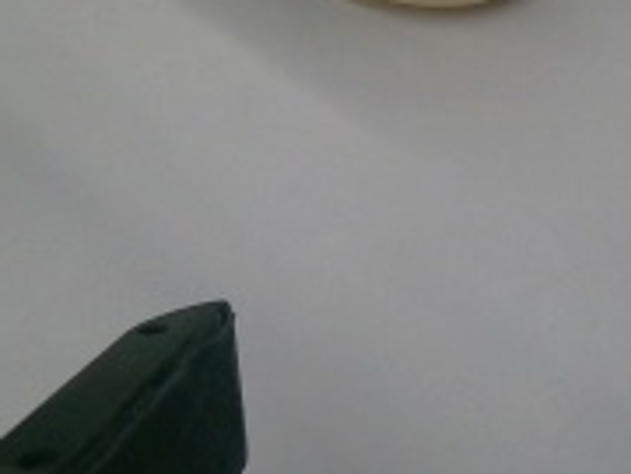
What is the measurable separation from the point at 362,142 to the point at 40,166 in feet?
0.264

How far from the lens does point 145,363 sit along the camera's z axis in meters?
0.083

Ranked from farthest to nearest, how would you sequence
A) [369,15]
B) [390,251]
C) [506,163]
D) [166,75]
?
[369,15], [166,75], [506,163], [390,251]

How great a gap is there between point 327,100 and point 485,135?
1.85 inches

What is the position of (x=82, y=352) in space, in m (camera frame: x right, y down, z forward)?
(-0.047, 0.024, 0.170)

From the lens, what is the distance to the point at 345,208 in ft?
0.655

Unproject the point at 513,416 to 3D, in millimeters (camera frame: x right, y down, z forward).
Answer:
(42, 38, 157)

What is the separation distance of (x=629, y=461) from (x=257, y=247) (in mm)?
99

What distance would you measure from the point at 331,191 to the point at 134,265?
5.1 centimetres

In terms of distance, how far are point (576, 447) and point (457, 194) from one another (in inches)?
3.08

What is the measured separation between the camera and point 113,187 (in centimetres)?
20.3

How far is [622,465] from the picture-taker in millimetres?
149

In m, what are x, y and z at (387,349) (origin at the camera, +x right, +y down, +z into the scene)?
(0.016, 0.025, 0.170)

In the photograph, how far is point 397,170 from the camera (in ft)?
0.688

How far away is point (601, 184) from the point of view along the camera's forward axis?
20.8cm

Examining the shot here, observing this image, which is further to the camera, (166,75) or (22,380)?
(166,75)

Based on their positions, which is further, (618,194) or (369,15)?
(369,15)

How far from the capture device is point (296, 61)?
0.793 feet

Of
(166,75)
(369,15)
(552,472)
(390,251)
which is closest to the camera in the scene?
(552,472)

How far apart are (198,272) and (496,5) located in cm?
15.4

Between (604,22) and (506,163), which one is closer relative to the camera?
(506,163)

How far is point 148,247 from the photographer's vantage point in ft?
0.622

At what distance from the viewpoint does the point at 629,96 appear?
0.237 m
